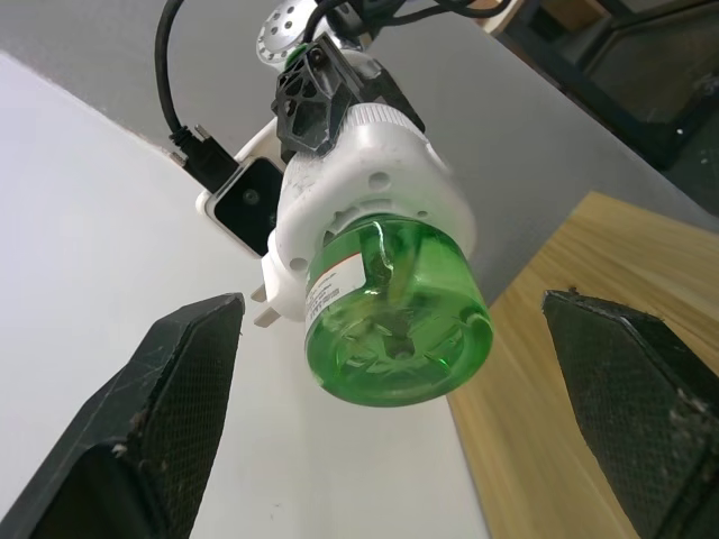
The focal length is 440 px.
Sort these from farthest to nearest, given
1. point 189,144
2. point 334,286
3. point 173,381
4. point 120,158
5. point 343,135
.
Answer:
point 120,158 > point 189,144 > point 343,135 > point 334,286 > point 173,381

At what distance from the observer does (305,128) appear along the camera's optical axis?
13.7cm

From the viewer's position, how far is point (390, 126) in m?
0.12

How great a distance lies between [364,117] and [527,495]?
13.26 inches

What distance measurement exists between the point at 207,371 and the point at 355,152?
0.07m

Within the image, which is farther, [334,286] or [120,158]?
[120,158]

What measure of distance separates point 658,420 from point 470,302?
0.04m

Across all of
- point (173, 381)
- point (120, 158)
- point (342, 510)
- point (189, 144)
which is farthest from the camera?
point (120, 158)

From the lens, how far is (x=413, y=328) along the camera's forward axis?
0.330 feet

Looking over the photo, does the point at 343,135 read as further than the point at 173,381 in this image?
Yes

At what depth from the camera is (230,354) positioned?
3.62 inches

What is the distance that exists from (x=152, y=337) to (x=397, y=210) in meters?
0.07

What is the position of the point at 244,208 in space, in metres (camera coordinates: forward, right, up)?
(0.206, -0.053, 0.028)

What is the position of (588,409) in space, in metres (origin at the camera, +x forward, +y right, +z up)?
(0.085, 0.044, -0.027)

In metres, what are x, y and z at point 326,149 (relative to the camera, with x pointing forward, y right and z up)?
(0.128, -0.010, 0.034)

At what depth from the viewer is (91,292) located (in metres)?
0.33

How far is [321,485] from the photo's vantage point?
0.30m

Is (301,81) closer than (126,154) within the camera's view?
Yes

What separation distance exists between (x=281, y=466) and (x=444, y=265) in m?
0.24

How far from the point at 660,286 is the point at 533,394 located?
13.9 cm

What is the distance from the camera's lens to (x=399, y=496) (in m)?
0.34

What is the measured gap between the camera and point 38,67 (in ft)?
1.90

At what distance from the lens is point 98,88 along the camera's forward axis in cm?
59.1
